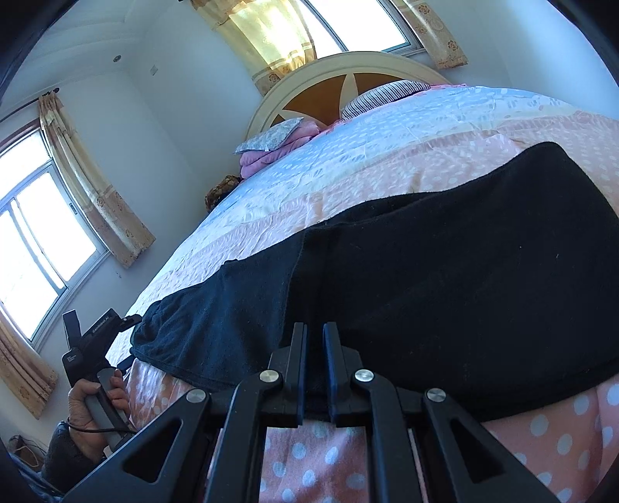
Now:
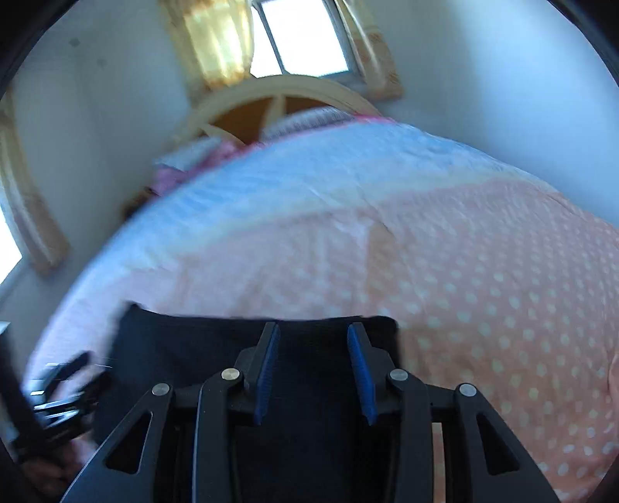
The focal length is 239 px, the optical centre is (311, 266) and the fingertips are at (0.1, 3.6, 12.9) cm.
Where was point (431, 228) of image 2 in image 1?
[549, 137]
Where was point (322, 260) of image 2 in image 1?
[475, 158]
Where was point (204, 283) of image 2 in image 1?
[345, 198]
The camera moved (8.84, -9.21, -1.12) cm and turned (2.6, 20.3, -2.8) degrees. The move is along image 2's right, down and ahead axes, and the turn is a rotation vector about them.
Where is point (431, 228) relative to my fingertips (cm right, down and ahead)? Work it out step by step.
Match in image 1: (549, 137)
Lens distortion: too large to triangulate
Estimated depth ≈ 25.3 cm
Right of the camera ≈ 14.1 cm
Down from the camera ≈ -4.5 cm
Offset = (right, down, depth) − fingertips = (14.1, -4.5, 25.3) − (0.1, 3.6, 12.9) = (14.0, -8.1, 12.4) cm
Would the fingertips close on that exact spot? no
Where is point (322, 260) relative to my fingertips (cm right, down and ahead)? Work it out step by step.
Match in image 1: (475, 158)
Lens distortion: too large to triangulate
Estimated depth ≈ 25.9 cm
Right of the camera = (x − centre x) × depth / focal length = (322 − 311) × 25.9 / 239 = 1.2 cm
Down from the camera = (y − centre y) × depth / focal length = (260 − 266) × 25.9 / 239 = -0.7 cm
Offset = (right, down, depth) − fingertips = (1.2, -0.7, 25.9) − (0.1, 3.6, 12.9) = (1.1, -4.3, 13.0) cm
Would the fingertips close on that exact spot? no
